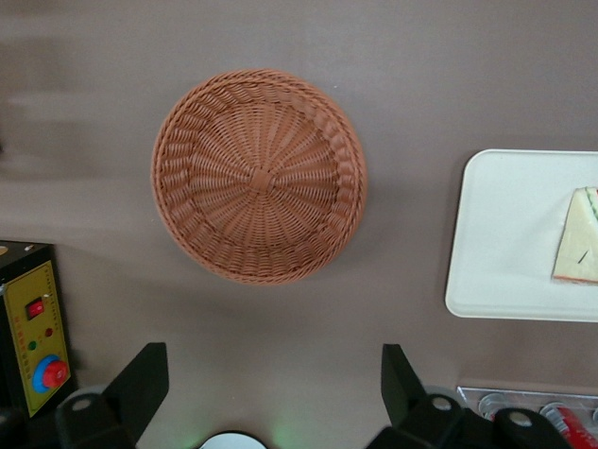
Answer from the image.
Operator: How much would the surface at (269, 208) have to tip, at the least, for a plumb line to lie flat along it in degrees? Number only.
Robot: 89
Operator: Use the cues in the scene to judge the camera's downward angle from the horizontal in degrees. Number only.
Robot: 73
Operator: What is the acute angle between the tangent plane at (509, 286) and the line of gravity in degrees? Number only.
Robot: 90
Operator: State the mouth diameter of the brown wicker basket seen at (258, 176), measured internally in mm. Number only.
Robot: 273
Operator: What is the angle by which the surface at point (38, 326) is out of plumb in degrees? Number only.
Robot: 0
